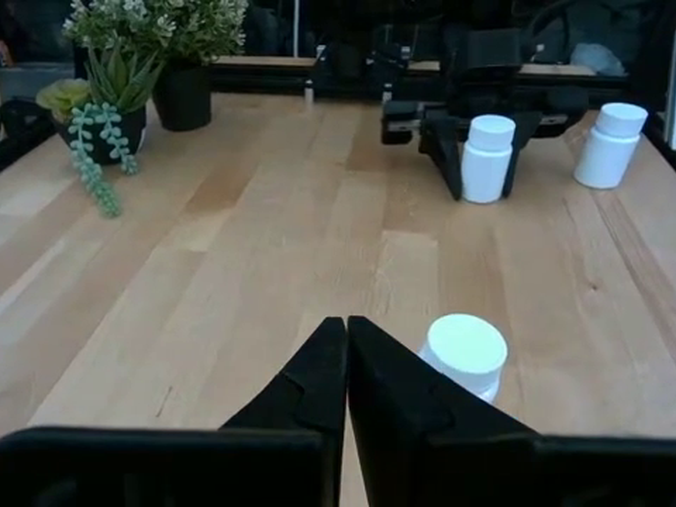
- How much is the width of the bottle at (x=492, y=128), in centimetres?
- 3.8 centimetres
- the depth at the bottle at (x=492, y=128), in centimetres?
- 39.1 centimetres
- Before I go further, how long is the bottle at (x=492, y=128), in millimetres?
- 78 millimetres
